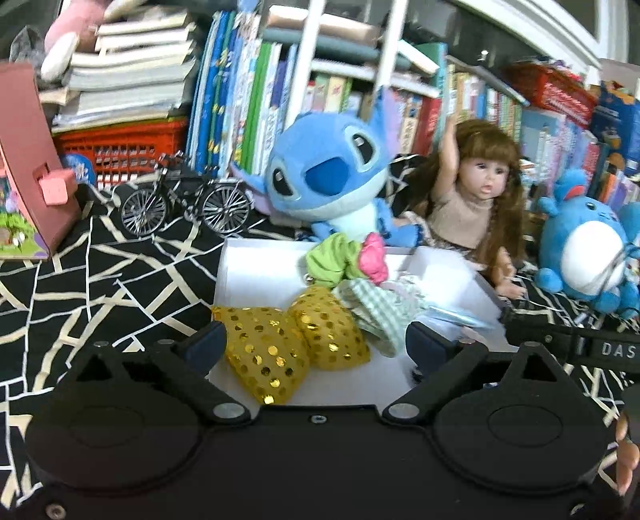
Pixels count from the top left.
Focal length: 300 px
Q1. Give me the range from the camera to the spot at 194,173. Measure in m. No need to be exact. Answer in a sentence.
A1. That's 0.36 m.

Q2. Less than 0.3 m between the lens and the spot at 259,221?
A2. no

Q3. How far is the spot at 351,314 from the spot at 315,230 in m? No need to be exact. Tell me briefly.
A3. roughly 0.15 m

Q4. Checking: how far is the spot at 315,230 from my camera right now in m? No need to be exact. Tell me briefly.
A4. About 0.37 m from the camera.

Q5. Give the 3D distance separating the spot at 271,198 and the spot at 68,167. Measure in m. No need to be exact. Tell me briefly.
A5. Around 0.32 m, point to point.

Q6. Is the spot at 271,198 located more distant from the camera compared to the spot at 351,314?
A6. yes

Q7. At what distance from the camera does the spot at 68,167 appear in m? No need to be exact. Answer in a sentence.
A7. Its depth is about 0.32 m.

